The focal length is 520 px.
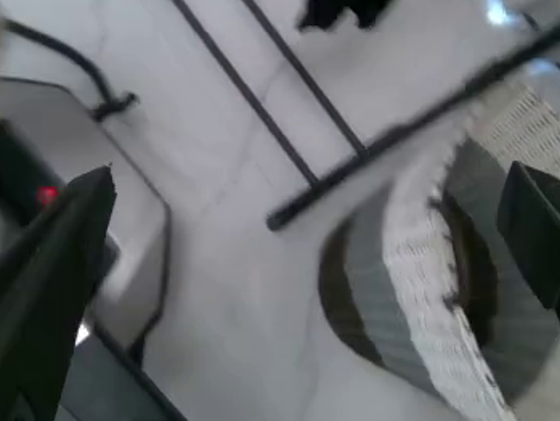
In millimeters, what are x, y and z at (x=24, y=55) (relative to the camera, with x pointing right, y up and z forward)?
(-493, 299, 980)

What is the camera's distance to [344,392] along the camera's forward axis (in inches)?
41.38

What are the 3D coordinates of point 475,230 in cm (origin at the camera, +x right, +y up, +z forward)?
(38.8, -3.9, 104.2)

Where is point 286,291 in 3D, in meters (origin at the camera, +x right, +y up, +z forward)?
(0.012, -0.162, 1.055)

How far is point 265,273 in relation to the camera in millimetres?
1050

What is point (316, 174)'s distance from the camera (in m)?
1.133

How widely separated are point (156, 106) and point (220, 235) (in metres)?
0.292

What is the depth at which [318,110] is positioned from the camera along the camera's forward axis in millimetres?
1166

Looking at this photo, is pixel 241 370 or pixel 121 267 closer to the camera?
pixel 121 267

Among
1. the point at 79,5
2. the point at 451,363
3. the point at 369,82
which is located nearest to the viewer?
the point at 451,363

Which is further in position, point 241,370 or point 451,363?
point 241,370

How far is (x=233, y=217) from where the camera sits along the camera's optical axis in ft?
3.456

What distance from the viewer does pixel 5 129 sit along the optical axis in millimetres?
703

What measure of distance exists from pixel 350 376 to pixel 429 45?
82.4 cm

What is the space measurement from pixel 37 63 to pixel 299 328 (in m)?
0.728

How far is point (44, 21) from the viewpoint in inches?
39.53

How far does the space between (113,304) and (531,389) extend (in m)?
0.657

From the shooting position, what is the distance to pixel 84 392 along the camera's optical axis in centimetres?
46.3

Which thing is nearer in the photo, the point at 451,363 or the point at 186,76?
the point at 451,363

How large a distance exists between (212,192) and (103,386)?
2.017ft

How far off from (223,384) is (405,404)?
1.271 ft

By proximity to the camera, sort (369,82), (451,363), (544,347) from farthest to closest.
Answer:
(369,82) > (544,347) > (451,363)

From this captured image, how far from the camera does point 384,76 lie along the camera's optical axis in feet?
4.084
